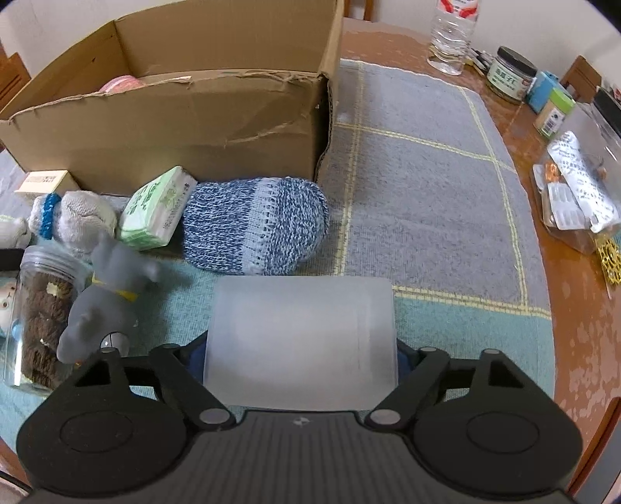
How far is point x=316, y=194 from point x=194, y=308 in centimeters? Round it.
10 centimeters
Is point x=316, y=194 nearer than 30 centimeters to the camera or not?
yes
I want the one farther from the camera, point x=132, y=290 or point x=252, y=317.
point x=132, y=290
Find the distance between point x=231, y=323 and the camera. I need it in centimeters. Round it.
11 centimeters
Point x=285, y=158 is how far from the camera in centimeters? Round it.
14 centimeters
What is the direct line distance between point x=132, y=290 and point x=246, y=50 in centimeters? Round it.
29 centimeters
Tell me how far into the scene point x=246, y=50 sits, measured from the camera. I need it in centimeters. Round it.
26 centimeters
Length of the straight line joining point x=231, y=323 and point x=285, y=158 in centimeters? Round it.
8 centimeters
